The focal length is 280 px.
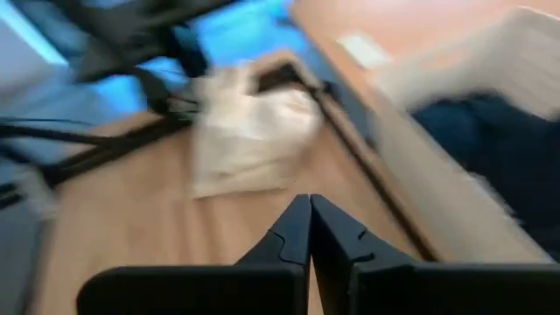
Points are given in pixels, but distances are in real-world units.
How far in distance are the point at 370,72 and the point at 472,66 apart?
0.991 feet

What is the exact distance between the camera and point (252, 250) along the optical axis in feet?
0.214

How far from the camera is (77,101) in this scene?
2266 mm

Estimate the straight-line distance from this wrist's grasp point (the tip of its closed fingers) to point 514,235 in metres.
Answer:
0.276

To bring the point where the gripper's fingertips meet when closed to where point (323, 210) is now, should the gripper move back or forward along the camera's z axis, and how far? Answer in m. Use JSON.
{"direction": "back", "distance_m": 0.021}

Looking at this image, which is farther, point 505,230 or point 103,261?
point 103,261

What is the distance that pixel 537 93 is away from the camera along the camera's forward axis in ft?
1.571

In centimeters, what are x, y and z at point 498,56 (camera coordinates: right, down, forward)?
(38.3, -18.4, 50.3)

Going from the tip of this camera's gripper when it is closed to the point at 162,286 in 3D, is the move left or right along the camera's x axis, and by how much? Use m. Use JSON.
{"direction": "left", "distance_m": 0.025}

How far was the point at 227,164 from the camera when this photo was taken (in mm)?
615

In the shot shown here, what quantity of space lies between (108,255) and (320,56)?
0.780m

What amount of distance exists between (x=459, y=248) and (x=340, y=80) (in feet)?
1.743

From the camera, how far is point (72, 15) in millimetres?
627

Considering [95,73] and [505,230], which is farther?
[95,73]

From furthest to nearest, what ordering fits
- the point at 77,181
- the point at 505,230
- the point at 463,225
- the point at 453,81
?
the point at 77,181 > the point at 453,81 > the point at 463,225 > the point at 505,230

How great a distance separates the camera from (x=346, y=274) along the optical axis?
0.062m

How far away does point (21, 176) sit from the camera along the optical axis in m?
0.698

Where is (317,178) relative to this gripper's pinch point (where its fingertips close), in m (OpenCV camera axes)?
(0.061, 0.022, 0.505)

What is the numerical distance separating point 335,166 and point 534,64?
0.384 meters

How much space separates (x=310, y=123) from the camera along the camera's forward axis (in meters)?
0.642

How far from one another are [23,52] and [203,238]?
331.1 cm

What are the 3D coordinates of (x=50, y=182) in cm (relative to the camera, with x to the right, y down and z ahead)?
(-62.9, 6.3, 75.7)

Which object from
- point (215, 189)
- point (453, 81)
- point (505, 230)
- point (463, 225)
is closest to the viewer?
point (505, 230)

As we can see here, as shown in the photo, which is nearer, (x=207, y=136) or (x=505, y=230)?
(x=505, y=230)

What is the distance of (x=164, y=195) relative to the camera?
67.9cm

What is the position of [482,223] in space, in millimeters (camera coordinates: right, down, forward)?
(225, 73, 319)

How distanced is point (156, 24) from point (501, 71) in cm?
96.9
